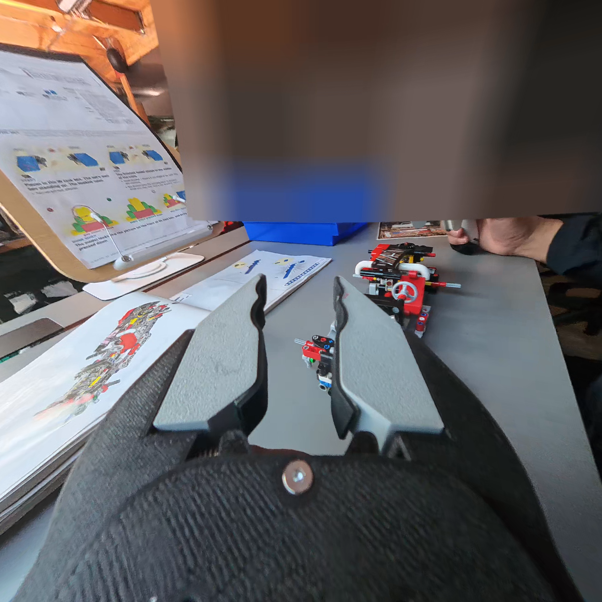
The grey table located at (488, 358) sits 222 mm from the camera.
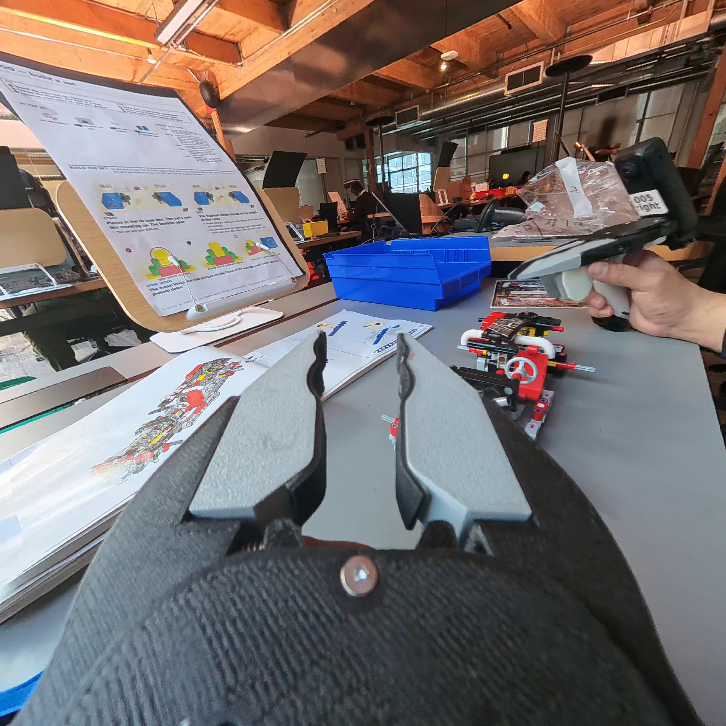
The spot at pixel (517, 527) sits 61 mm from the camera.
